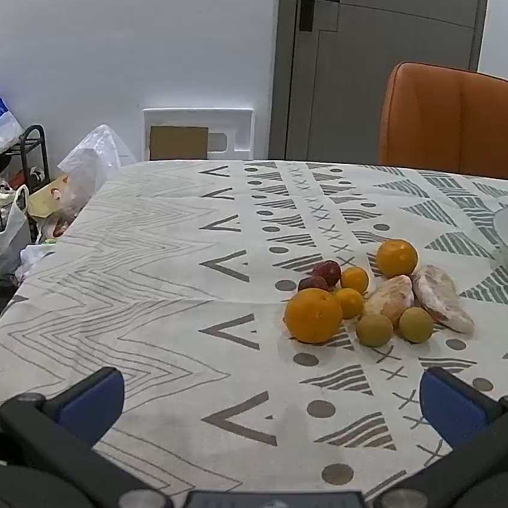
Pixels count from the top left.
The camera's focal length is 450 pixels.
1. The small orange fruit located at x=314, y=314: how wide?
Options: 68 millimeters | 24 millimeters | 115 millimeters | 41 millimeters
41 millimeters
